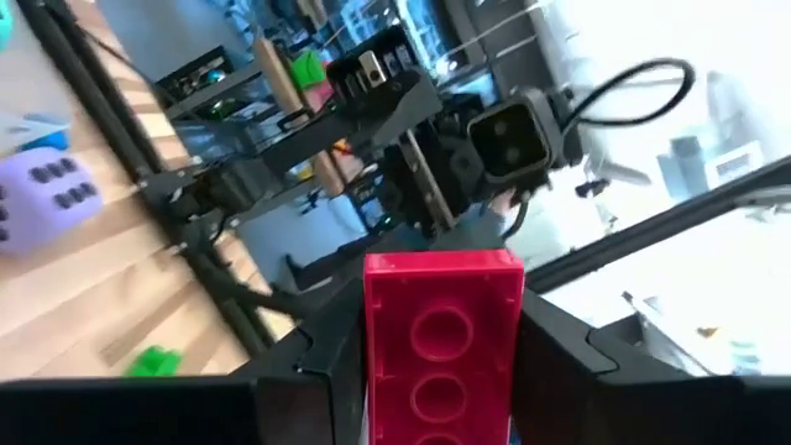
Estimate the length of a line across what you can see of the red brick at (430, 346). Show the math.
True size ≈ 3.1 cm
Edge pixels: (366, 346), (514, 346)
Apparent size = 514 - 366 = 148 px
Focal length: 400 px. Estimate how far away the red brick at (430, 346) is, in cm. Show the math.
Depth = focal length × true size / apparent size = 400 × 3.1 / 148 = 8.4 cm
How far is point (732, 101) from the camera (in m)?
2.467
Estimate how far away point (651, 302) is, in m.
3.368
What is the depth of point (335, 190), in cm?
189.2
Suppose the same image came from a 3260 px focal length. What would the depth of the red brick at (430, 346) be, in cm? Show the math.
Depth = focal length × true size / apparent size = 3260 × 3.1 / 148 = 68.3 cm
